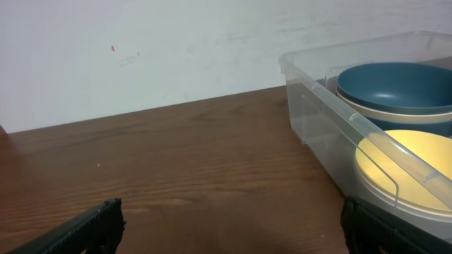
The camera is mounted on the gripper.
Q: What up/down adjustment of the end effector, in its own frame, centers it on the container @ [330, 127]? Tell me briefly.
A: Move 4.6 centimetres down.
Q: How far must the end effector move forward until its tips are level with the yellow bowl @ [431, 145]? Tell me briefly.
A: 15.2 centimetres along the approach axis.
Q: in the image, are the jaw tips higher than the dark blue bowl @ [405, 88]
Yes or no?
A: No.
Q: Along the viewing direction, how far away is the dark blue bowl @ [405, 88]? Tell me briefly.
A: Estimated at 38.6 centimetres.
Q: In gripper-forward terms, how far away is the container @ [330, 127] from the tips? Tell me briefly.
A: Approximately 17.0 centimetres.
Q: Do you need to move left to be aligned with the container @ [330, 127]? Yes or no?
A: No.
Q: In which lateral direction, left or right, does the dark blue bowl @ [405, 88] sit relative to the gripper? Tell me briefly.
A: Confirmed: right.
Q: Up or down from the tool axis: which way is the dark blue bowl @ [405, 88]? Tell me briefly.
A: Shift down.
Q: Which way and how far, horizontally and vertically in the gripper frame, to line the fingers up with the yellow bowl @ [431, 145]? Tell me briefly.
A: Shift 23.1 centimetres to the right and 6.0 centimetres down.
